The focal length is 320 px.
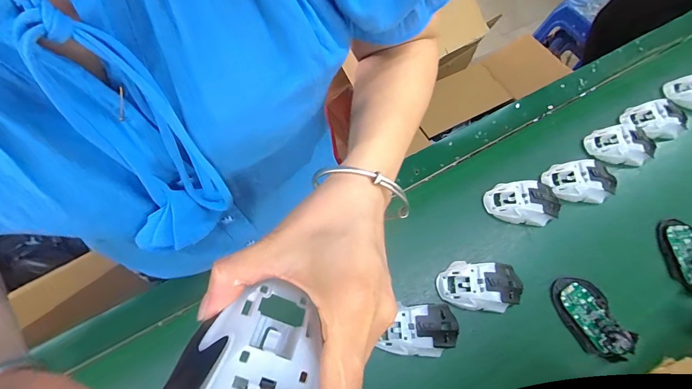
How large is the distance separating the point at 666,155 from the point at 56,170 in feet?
2.579

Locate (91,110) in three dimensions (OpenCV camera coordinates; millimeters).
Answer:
(-121, -40, 149)

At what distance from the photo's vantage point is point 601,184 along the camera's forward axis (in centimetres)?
50.0

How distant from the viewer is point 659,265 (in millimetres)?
479

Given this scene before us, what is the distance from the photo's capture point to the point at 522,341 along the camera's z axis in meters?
0.471

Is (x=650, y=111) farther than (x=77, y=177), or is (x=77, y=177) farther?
(x=650, y=111)

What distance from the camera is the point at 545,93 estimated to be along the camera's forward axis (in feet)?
2.016

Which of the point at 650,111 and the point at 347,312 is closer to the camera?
the point at 347,312

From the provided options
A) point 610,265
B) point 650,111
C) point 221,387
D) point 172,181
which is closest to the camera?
point 221,387

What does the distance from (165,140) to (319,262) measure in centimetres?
10.5

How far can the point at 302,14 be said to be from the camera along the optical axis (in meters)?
0.153

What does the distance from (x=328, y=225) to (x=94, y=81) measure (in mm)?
125

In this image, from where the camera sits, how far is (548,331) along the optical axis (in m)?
0.450

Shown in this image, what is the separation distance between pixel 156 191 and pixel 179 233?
31 millimetres

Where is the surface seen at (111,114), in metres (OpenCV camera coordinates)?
(-0.115, -0.039, 0.155)

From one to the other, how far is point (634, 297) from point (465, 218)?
26.2 centimetres

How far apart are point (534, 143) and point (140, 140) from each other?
653 millimetres

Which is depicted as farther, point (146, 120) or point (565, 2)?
point (565, 2)

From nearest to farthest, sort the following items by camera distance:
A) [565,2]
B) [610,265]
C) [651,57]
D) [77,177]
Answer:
1. [77,177]
2. [610,265]
3. [651,57]
4. [565,2]

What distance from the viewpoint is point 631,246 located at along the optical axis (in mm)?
500

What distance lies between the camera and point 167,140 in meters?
0.169

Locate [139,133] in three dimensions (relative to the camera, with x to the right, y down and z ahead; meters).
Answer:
(-0.109, -0.032, 0.167)

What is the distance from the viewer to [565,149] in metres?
0.576
